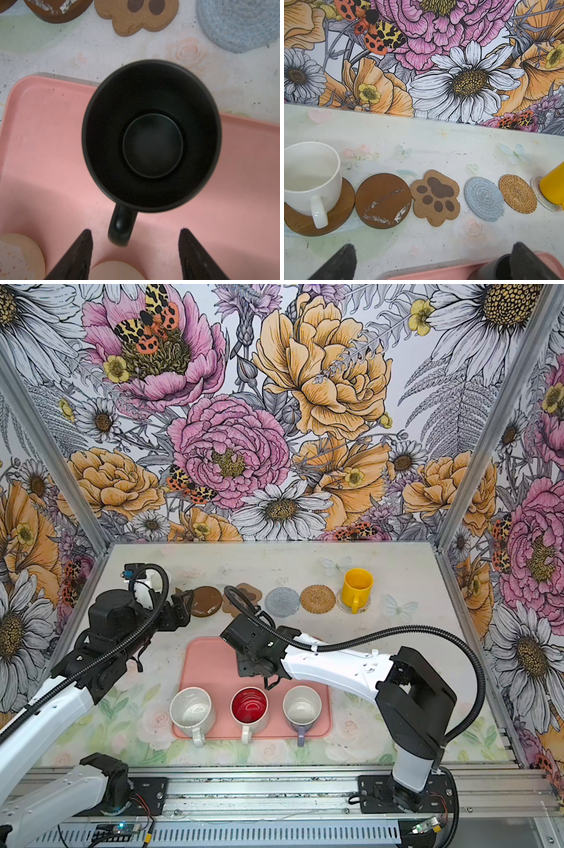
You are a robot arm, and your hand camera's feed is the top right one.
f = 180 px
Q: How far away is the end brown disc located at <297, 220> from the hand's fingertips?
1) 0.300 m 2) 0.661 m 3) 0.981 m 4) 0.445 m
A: 1
